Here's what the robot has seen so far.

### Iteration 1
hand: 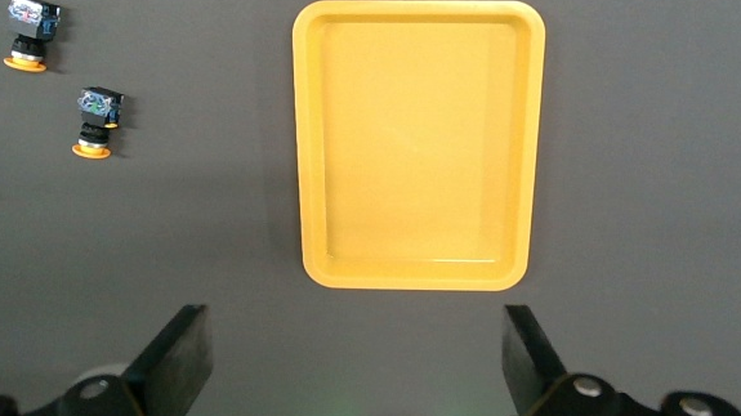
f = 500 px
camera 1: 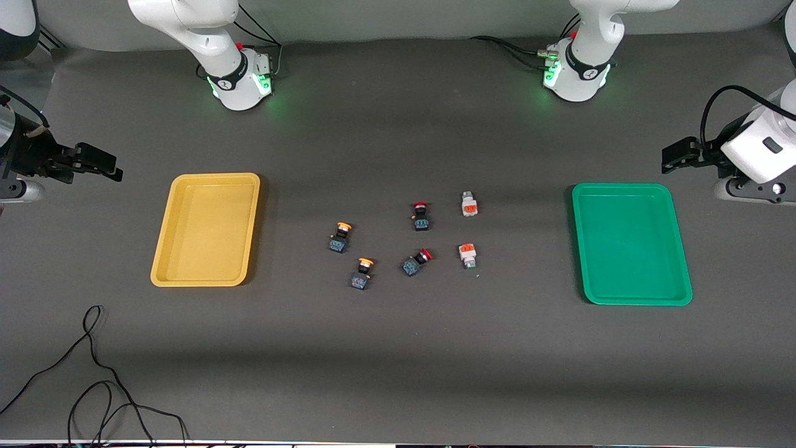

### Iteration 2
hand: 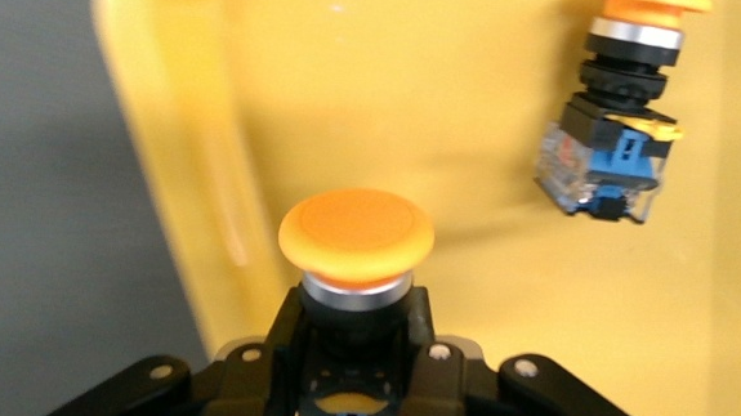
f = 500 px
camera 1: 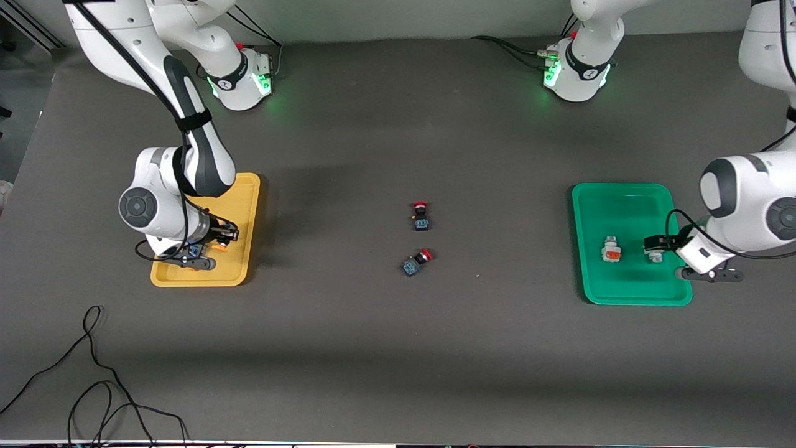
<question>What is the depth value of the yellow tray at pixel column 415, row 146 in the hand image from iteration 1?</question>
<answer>Approximately 58.0 cm.</answer>
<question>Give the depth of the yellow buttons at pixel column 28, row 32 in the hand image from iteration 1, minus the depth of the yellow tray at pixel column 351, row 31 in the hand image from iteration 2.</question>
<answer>36.5 cm.</answer>
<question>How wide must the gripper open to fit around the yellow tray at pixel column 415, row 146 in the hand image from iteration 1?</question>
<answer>Approximately 26.5 cm.</answer>
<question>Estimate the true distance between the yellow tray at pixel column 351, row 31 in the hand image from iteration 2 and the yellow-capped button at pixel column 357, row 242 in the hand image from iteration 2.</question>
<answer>Approximately 8.3 cm.</answer>
